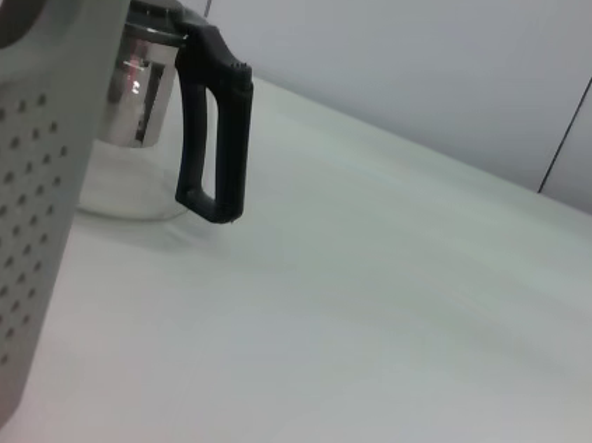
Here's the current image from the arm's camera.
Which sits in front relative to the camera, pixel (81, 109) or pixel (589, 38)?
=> pixel (81, 109)
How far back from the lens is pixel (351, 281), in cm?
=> 52.7
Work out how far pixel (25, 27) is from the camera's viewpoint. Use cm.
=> 30.5
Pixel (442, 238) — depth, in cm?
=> 64.4
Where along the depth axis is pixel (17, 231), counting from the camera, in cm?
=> 24.7
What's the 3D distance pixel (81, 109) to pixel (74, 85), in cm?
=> 1.4
